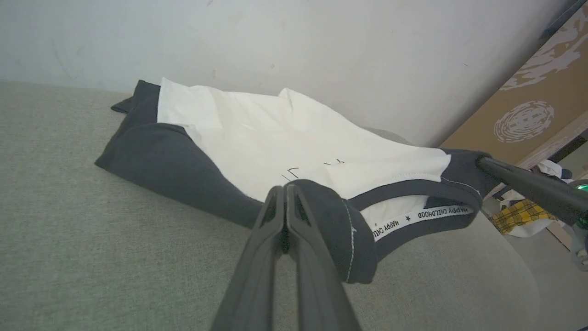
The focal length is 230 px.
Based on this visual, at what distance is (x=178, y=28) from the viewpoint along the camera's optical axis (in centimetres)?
40.6

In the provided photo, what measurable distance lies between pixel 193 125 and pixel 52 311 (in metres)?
0.214

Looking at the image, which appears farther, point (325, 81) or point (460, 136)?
point (460, 136)

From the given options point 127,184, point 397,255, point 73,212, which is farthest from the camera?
point 397,255

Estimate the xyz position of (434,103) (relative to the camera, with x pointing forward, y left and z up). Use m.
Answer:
(0.830, -0.525, 0.208)

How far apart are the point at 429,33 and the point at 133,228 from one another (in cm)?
76.2

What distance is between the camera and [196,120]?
0.305m

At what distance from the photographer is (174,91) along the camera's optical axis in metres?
0.327

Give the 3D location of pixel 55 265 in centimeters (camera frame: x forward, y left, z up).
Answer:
(15.0, 16.8, -7.5)

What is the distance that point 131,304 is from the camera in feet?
0.499

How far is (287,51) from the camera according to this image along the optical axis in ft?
1.672

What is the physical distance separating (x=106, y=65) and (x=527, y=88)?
113.1 centimetres

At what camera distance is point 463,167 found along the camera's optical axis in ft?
0.692

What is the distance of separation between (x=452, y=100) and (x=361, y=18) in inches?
22.53

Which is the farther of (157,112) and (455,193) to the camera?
(157,112)

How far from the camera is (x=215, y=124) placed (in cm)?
31.6

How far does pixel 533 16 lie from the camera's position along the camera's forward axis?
2.146 feet
